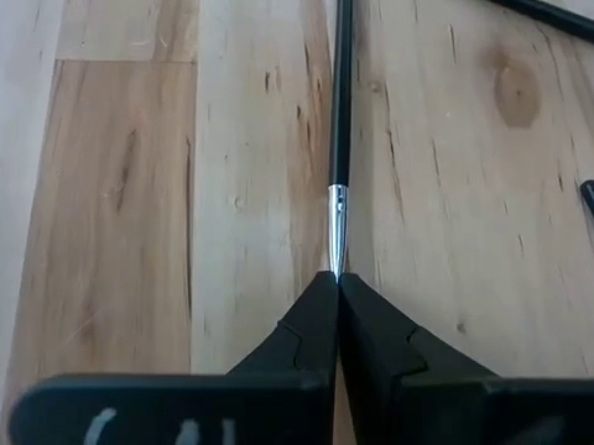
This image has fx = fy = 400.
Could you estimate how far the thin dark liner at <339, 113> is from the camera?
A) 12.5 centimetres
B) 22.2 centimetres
A) 12.5 centimetres
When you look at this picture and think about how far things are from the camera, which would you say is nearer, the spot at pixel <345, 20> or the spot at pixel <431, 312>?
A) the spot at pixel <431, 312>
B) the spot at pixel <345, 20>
A) the spot at pixel <431, 312>
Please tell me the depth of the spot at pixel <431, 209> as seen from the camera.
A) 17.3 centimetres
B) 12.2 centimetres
B) 12.2 centimetres
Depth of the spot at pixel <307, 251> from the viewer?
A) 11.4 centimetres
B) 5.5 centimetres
A) 11.4 centimetres
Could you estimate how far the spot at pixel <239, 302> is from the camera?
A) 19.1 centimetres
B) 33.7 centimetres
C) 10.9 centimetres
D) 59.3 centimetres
C) 10.9 centimetres
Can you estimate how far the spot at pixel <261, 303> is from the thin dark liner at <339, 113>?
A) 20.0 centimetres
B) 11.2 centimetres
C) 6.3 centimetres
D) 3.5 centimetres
C) 6.3 centimetres
